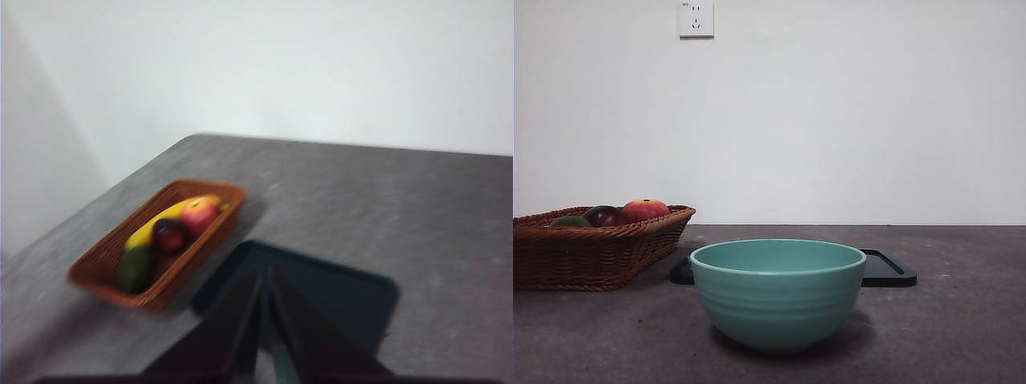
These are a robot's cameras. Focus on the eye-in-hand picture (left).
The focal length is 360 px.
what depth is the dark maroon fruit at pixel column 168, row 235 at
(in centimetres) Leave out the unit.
60.3
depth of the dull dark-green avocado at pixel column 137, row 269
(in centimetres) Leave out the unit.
55.8
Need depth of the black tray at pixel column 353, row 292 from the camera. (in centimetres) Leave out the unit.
49.4
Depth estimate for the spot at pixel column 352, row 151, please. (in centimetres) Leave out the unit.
80.9
